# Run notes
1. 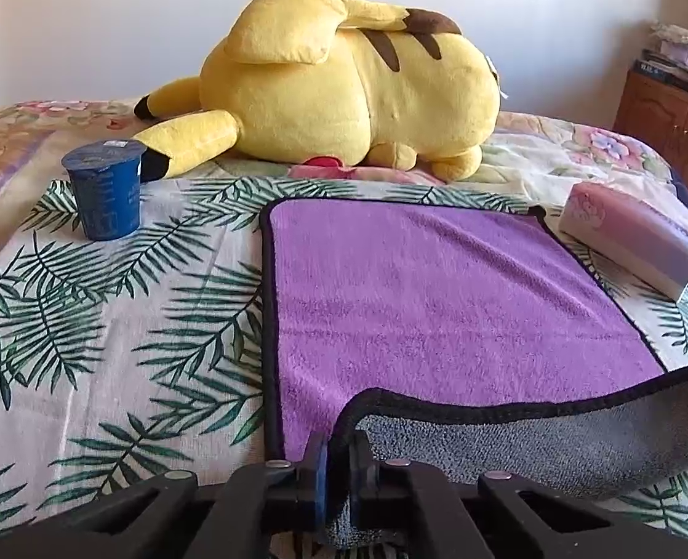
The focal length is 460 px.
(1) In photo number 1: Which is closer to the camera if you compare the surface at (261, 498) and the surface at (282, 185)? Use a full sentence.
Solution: Of the surface at (261, 498) and the surface at (282, 185), the lower depth value goes to the surface at (261, 498).
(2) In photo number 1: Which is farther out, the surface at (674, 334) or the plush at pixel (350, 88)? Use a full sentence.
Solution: Of the pair the surface at (674, 334) and the plush at pixel (350, 88), the one farther out is the plush at pixel (350, 88).
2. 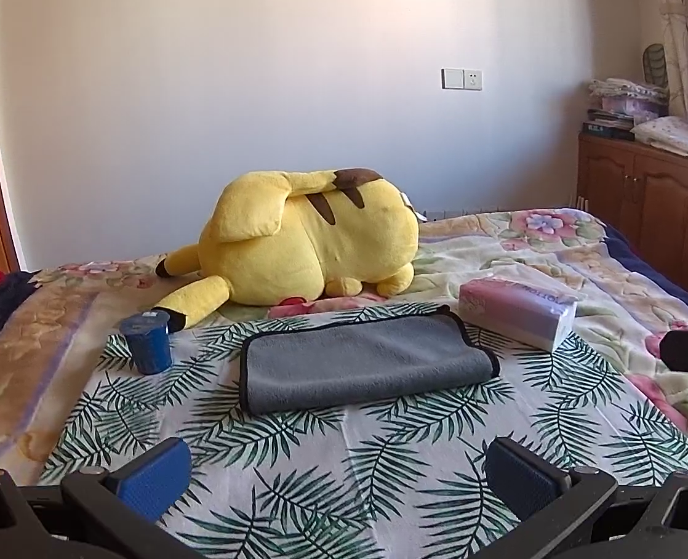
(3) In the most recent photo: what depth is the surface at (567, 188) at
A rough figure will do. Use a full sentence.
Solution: The distance between the camera and the surface at (567, 188) comes out to 1.83 m.
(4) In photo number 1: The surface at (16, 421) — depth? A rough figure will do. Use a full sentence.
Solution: Relative to the camera, the surface at (16, 421) sits at a depth of 0.17 m.
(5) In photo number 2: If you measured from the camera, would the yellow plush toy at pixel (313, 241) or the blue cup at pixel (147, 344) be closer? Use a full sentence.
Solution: Of the yellow plush toy at pixel (313, 241) and the blue cup at pixel (147, 344), the lower depth value goes to the blue cup.
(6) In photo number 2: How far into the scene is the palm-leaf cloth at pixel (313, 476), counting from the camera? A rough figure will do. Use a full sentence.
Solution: Looking through the camera, the palm-leaf cloth at pixel (313, 476) is about 0.36 m away.
